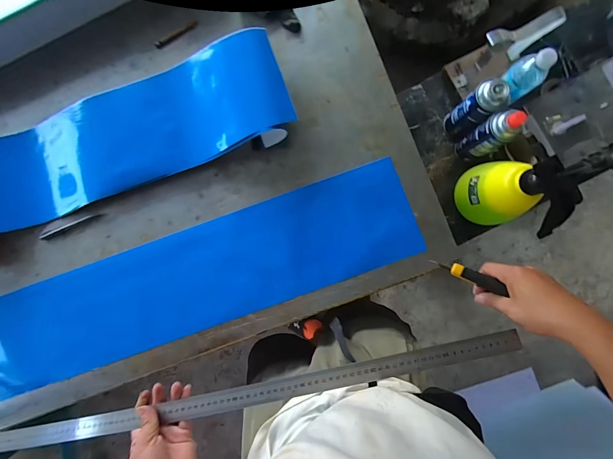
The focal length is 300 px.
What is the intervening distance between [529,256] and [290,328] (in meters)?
1.07

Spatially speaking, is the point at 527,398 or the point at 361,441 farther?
the point at 527,398

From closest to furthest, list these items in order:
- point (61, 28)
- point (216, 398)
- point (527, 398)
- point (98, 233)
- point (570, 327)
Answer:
point (570, 327), point (216, 398), point (98, 233), point (61, 28), point (527, 398)

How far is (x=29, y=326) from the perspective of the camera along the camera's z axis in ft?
2.22

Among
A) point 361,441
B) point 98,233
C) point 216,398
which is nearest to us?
point 361,441

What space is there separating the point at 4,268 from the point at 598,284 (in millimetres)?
1981

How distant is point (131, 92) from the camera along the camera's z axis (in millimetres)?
566

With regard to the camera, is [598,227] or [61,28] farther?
[598,227]

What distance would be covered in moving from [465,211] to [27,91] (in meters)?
0.98

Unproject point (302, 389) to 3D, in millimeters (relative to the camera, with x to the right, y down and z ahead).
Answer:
(-5, 224, 426)

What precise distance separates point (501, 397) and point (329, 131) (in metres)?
1.32

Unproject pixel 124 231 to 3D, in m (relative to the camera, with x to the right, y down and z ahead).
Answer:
(-0.361, 0.005, 0.603)

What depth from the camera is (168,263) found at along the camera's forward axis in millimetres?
632

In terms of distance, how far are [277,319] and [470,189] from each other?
49.4cm

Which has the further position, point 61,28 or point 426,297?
point 426,297

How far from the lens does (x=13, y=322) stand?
0.65 metres

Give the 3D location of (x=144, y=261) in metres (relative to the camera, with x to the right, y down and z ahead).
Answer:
(-0.332, 0.066, 0.622)

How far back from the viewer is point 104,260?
62.1cm

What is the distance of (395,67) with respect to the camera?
1.23 metres

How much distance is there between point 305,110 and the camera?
60.3 cm

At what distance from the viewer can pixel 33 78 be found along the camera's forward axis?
62.1cm

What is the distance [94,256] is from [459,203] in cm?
80.4

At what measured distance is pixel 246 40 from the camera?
0.56 metres
